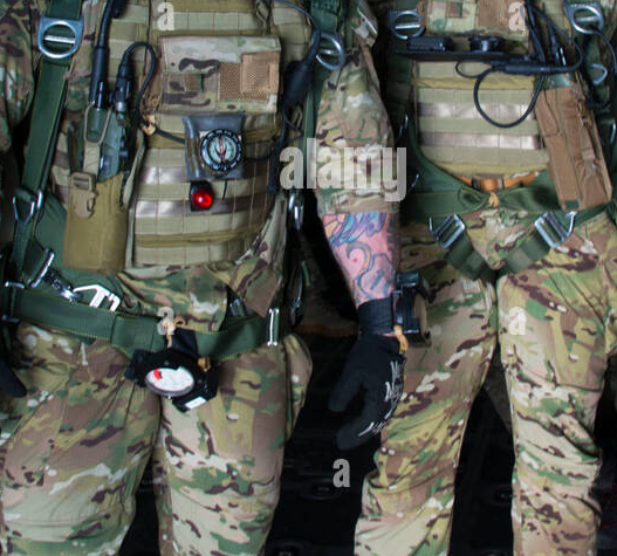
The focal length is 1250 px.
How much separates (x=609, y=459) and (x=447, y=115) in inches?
91.8

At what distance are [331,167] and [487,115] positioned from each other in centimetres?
57

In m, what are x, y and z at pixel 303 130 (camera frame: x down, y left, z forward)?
(-0.33, 0.01, 2.77)

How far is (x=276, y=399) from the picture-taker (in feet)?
8.87

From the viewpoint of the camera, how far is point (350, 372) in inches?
104

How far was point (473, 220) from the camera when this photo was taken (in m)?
3.17

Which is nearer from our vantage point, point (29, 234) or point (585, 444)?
point (29, 234)

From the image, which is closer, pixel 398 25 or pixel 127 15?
pixel 127 15

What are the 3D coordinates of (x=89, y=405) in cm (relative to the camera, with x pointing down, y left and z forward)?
(26, 44, 256)

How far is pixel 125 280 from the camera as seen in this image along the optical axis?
2602mm

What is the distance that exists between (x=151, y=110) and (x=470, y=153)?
38.1 inches

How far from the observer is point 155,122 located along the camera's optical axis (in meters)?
2.54

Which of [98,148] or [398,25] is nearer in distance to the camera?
[98,148]

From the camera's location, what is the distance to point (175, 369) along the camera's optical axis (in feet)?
8.26

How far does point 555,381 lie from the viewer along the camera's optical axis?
308 cm

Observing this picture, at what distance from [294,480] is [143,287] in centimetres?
251

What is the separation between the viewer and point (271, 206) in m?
2.74

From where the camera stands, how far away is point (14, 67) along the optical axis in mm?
2496

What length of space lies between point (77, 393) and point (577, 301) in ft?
4.18

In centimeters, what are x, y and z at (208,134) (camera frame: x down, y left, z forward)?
(-29, 20, 253)

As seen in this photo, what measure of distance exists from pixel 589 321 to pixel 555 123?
1.64 ft
